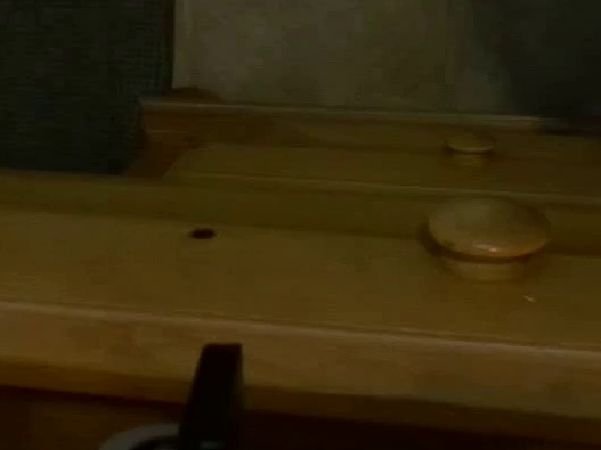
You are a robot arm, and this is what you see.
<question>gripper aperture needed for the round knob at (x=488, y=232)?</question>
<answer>3.9cm</answer>
